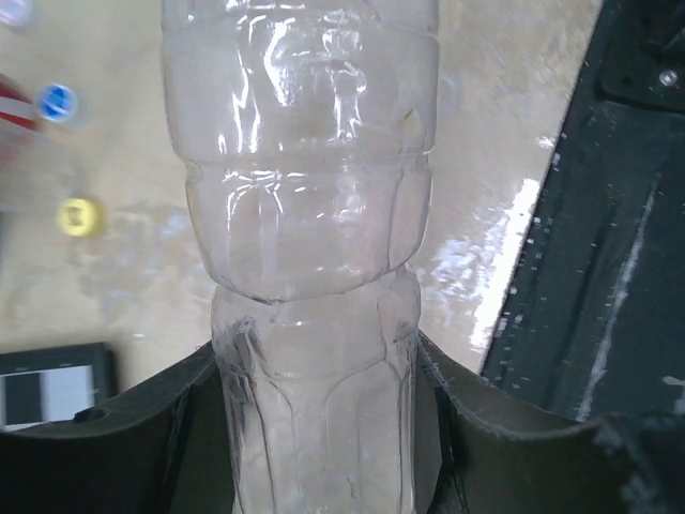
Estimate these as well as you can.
(1) Depth reading at the point at <400, 167> in m?
Solution: 0.082m
(2) Depth reading at the point at <321, 438> in m?
Solution: 0.090m
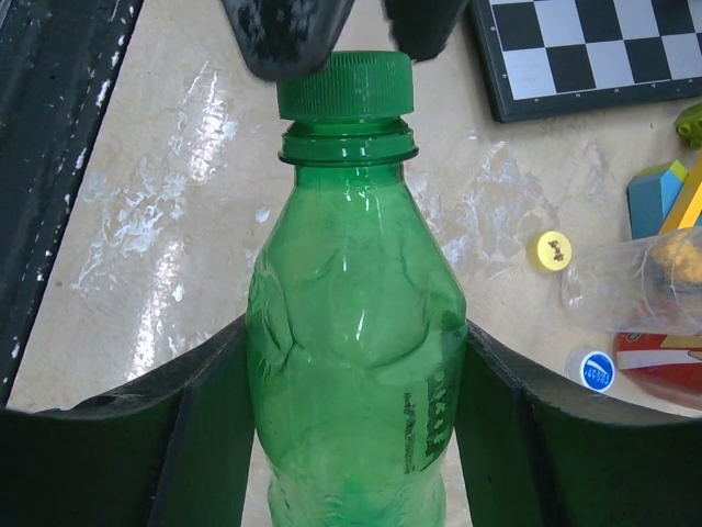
(3) Depth reading at the point at <226, 71> in m?
Solution: 0.280m
(4) Depth reading at the point at <108, 259> in m?
Solution: 0.255m
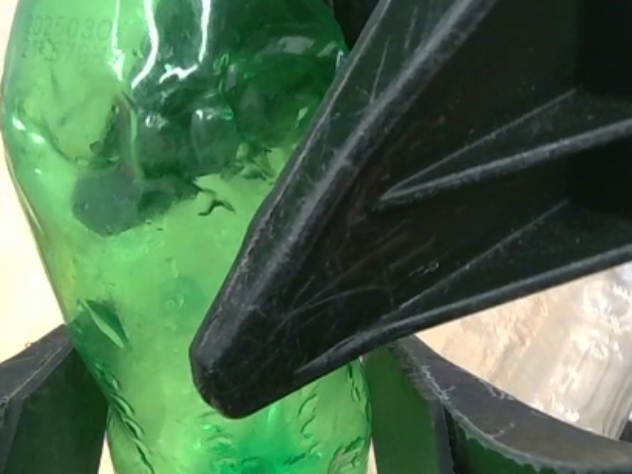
(5) Depth reading at the point at <95, 241> in m?
Solution: 0.085m
(6) Depth reading at the point at <535, 331> in m?
Solution: 0.439m
